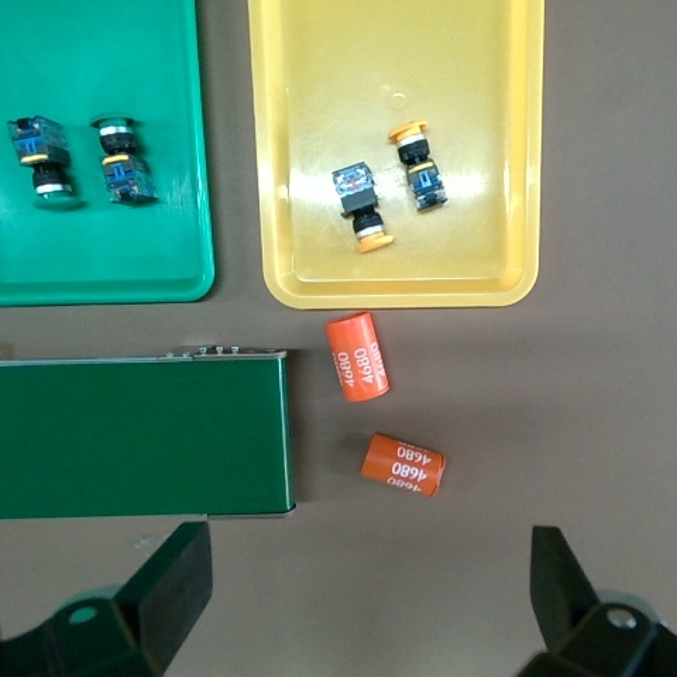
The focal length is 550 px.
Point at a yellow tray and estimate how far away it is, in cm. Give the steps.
Location: (344, 71)
Opposite edges: (257, 154), (539, 154)
Apparent size = 539 - 257 = 282 px
Physical size ~ 26.3 cm
Distance = focal length * physical size / apparent size = 550 * 26.3 / 282 = 51.3 cm
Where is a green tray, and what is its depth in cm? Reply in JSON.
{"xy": [72, 62], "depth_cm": 51.1}
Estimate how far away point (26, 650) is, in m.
0.102
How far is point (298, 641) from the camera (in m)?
0.619
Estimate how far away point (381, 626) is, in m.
0.619
